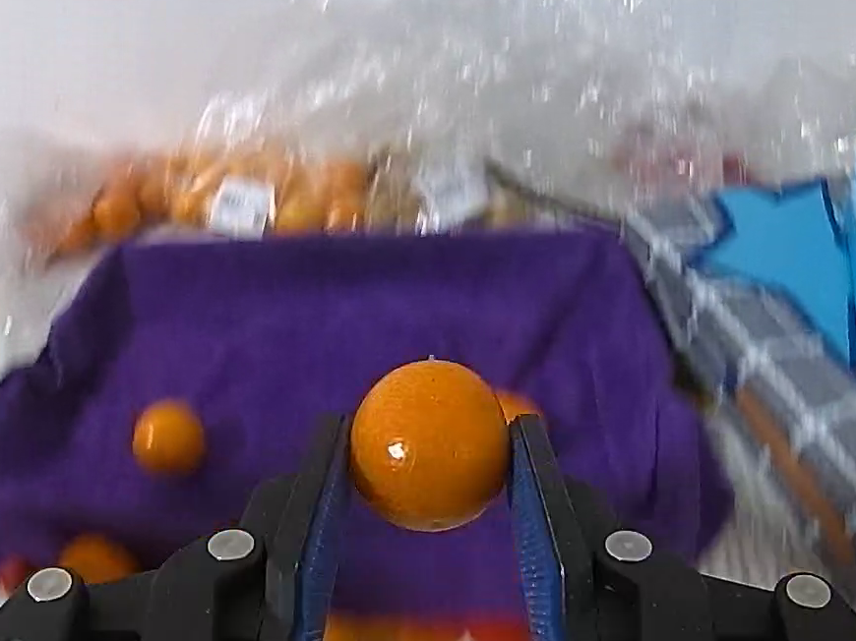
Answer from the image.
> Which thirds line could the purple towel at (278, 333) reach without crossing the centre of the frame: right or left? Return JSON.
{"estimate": "left"}
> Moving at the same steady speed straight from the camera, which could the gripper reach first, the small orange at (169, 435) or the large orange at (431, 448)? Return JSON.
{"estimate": "the large orange"}
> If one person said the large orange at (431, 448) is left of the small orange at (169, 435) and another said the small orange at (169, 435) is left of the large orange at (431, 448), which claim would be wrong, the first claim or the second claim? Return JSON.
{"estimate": "the first claim"}
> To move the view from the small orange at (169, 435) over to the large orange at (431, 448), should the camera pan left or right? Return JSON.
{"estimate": "right"}
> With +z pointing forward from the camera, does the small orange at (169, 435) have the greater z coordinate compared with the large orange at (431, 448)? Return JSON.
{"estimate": "yes"}
